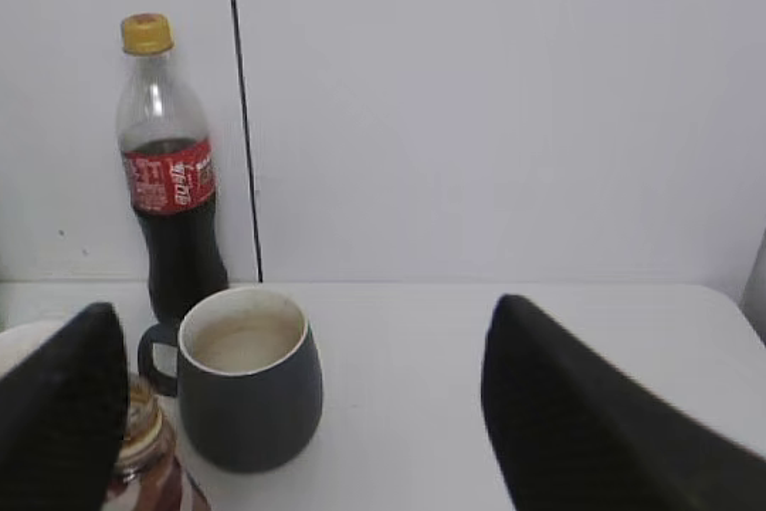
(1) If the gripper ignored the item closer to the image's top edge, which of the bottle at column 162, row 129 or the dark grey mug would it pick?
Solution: The dark grey mug.
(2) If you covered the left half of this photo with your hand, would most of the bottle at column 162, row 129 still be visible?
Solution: No.
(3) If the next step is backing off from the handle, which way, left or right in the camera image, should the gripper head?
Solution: Right.
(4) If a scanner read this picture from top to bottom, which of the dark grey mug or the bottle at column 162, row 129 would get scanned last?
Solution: The dark grey mug.
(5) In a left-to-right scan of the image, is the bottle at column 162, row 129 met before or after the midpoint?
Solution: Before.
